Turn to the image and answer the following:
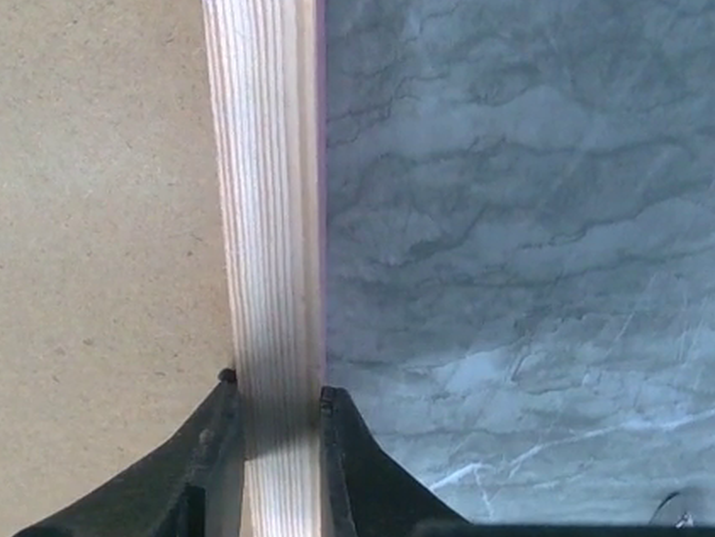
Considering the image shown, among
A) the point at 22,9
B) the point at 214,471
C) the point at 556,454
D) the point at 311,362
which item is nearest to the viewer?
the point at 214,471

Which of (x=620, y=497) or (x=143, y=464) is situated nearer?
(x=143, y=464)

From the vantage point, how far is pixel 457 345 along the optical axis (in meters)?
0.15

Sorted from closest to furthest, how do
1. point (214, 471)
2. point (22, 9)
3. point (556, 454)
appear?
point (214, 471), point (22, 9), point (556, 454)

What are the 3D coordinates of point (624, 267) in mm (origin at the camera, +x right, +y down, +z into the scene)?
(50, 0, 144)

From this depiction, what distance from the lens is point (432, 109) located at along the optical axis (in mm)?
128

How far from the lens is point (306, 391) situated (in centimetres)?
14.4

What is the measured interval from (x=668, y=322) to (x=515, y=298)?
0.03 m

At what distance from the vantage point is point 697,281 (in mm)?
145

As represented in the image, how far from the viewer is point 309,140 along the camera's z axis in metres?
0.12

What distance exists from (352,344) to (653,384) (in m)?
0.07

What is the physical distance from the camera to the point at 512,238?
5.54 inches

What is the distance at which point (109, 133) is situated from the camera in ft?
0.43

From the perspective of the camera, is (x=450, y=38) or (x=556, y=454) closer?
(x=450, y=38)

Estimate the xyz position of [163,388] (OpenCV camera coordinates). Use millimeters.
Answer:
(-44, 27, 163)

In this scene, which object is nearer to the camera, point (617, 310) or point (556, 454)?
point (617, 310)

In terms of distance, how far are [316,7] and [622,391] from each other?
102 millimetres

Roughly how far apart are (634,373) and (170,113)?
107 mm

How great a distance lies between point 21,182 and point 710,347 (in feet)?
0.46

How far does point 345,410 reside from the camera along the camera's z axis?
12.5 centimetres

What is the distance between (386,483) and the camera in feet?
0.30

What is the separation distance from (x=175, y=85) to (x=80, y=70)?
0.054 feet

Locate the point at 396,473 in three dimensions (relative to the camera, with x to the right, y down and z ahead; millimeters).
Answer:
(5, 27, 96)
